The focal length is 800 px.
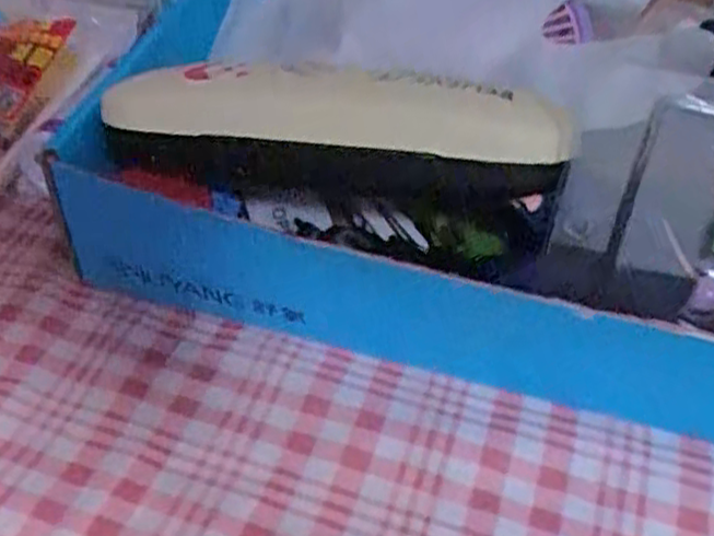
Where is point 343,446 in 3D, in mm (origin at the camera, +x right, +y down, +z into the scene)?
(-4, 55, 248)

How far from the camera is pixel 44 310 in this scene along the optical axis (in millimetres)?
282

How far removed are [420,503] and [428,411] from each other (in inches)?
1.23

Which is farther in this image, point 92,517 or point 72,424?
point 72,424

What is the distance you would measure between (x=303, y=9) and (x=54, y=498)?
0.206m

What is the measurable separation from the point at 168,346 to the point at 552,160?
0.141m

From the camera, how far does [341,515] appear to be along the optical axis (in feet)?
0.765

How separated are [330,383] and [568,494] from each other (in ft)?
0.264

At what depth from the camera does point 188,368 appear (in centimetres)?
26.9

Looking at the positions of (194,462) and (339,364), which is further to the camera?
(339,364)

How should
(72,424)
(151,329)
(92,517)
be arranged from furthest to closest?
(151,329) → (72,424) → (92,517)

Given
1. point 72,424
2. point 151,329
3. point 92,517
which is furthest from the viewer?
point 151,329

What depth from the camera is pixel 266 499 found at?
236 mm

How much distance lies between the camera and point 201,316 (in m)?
0.277

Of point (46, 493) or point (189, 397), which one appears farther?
point (189, 397)

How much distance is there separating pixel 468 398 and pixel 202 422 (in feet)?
0.282

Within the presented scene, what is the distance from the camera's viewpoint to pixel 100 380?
10.25 inches

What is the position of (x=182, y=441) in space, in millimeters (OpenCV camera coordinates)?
(-55, 54, 249)

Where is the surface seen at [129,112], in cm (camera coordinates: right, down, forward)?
(-7.2, -4.9, 25.1)

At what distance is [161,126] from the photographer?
24.9 centimetres

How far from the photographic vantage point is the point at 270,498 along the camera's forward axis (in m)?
0.237

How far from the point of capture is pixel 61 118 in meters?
0.271
